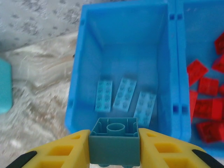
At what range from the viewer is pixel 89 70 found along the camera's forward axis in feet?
0.822

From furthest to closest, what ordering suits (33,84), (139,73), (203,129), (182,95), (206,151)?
(33,84) > (139,73) > (203,129) > (206,151) > (182,95)

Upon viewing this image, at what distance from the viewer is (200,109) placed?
0.784 ft

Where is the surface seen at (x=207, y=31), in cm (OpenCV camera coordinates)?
(18.7, -10.2, 26.5)

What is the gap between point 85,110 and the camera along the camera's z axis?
0.236 metres

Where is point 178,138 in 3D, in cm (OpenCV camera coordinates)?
(7.9, 6.5, 16.2)

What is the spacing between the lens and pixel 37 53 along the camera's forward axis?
36.7 centimetres

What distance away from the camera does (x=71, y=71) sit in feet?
1.099

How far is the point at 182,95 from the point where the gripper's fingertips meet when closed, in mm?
120

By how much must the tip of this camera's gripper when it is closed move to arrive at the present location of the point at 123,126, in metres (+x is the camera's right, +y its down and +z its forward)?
(0.007, -0.006, 0.003)

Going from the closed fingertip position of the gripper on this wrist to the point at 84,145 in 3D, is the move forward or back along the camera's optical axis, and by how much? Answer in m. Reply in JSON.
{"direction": "back", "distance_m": 0.018}

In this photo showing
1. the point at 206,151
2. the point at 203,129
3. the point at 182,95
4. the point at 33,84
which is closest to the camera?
the point at 182,95

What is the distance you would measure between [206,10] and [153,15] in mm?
81

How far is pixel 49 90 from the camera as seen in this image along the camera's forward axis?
0.333m

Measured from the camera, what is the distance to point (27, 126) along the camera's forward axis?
1.047 ft

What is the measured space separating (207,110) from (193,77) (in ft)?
0.208

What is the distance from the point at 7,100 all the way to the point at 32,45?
158mm

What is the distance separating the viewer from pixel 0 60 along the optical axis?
337 millimetres

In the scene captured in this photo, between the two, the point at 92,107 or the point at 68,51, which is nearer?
the point at 92,107

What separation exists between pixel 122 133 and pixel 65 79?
0.275 meters

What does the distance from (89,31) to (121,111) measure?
0.168m

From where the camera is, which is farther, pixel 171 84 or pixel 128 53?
pixel 128 53

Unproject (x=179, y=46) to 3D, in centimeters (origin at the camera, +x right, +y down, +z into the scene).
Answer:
(9.3, -5.3, 18.9)

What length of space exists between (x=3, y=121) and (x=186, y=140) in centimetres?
39.7

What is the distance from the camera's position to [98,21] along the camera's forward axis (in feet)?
0.832

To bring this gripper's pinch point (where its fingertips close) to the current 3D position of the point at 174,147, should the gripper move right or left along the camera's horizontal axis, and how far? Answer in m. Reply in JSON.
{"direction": "right", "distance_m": 0.030}
